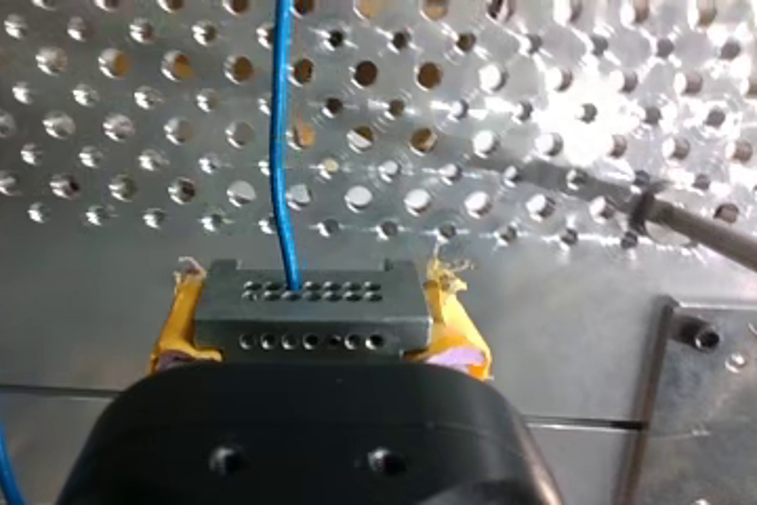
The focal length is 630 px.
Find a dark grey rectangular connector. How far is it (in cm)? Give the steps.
Location: (356, 312)
Edge pixels: (196, 311), (427, 311)
Size in the image = 427 - 196 = 231 px
Real size: about 4.4 cm
Depth = focal length * real size / size in the image = 630 * 4.4 / 231 = 12.0 cm
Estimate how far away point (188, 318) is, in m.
0.125
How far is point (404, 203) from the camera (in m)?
0.213
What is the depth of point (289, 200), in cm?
21.4
